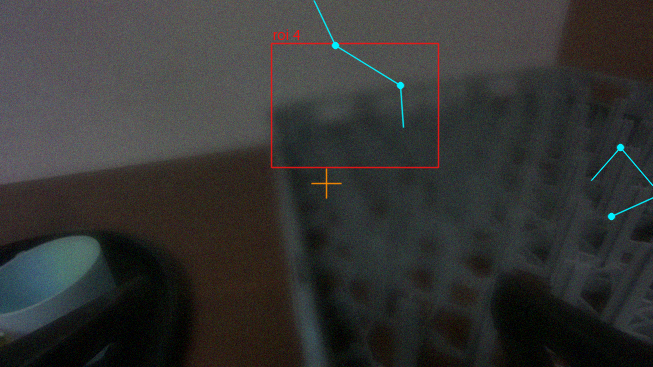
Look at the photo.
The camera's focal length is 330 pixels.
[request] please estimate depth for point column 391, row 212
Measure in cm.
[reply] Its depth is about 35.1 centimeters.
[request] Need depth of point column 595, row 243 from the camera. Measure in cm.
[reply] Looks like 30.8 centimeters.
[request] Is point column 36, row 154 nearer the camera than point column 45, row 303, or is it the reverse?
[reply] Point column 45, row 303, I think.
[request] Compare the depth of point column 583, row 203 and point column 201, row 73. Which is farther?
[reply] Point column 201, row 73 is the more distant one.
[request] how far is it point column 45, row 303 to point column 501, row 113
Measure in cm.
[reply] Close to 58.6 centimeters.
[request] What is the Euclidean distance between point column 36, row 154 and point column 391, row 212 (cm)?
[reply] It comes to 60.5 centimeters.
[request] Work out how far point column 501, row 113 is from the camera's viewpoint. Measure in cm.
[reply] Its depth is about 52.1 centimeters.
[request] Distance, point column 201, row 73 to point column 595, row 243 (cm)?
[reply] Straight line: 55.9 centimeters.
